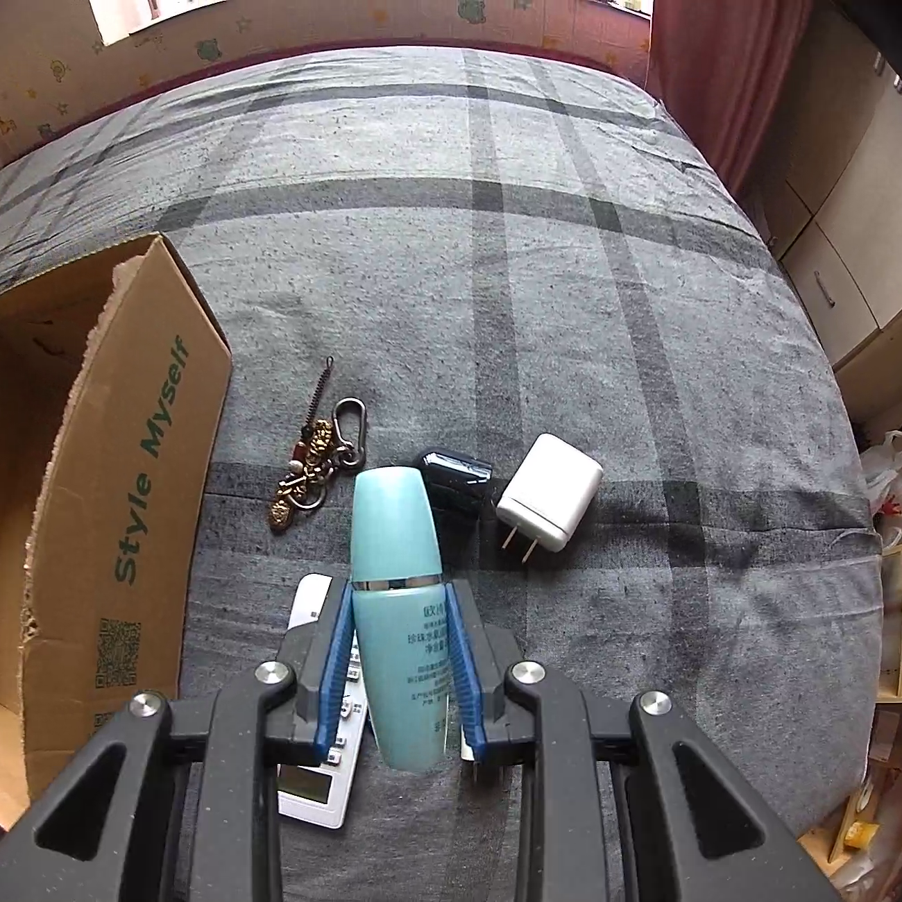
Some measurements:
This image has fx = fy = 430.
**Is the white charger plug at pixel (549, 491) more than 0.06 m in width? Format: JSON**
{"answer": false}

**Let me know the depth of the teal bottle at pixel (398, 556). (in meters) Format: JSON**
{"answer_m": 0.108}

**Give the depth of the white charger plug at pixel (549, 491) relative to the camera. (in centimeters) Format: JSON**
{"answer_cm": 21.1}

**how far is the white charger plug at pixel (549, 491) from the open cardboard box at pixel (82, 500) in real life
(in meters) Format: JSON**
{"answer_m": 0.215}

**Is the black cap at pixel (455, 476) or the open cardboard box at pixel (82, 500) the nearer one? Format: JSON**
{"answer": "open cardboard box"}

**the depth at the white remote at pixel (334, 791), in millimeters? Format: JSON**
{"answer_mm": 172}

